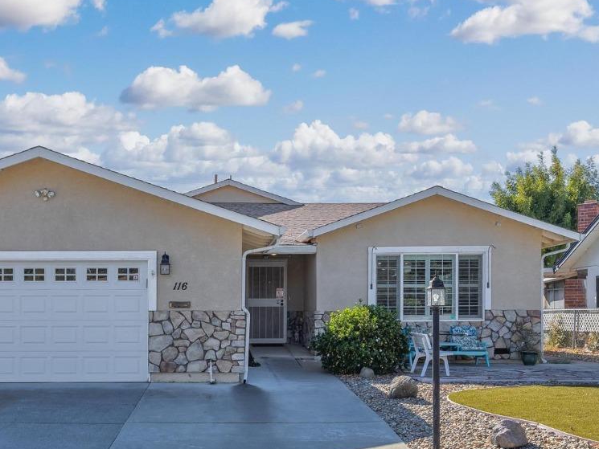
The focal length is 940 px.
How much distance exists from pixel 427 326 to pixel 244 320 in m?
5.57

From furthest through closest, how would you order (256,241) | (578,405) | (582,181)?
(582,181) → (256,241) → (578,405)

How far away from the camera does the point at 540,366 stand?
19.4 meters

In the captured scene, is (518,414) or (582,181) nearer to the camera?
(518,414)

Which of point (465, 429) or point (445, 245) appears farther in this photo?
point (445, 245)

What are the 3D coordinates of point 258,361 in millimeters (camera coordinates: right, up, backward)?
(-852, -2828, -19395)

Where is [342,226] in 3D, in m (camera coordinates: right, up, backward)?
(0.90, -0.06, -20.03)

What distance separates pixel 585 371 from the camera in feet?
61.0

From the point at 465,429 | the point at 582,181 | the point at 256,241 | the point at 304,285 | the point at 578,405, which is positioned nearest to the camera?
the point at 465,429

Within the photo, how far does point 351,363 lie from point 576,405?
4.50m

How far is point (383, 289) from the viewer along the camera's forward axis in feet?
67.0

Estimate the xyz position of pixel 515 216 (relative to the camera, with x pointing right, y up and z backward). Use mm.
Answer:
(4475, 157, -20201)

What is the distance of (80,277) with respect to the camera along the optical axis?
1534 centimetres

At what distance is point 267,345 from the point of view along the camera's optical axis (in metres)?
23.5

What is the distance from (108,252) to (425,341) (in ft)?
20.4

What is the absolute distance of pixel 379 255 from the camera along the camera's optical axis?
2039 centimetres

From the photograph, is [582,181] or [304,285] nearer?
[304,285]

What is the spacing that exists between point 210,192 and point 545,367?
11104mm

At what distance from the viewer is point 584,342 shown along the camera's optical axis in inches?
977

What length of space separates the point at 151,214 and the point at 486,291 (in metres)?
8.18

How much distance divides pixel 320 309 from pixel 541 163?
3112 centimetres

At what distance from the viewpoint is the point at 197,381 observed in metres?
15.5

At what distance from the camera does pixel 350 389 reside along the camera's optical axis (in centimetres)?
1502
